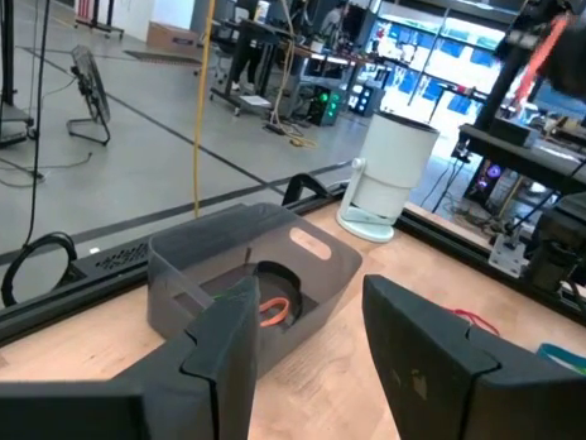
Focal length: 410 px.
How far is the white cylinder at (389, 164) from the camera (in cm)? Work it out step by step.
Real size: about 9.7 cm
Endpoints: (360, 154), (419, 176)
Apparent size = sqrt((419 - 360)^2 + (176 - 154)^2) = 63 px
Distance from the camera = focal length * real size / apparent size = 410 * 9.7 / 63 = 63.1 cm
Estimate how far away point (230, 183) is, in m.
2.901
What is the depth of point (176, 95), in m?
4.516
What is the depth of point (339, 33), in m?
4.778
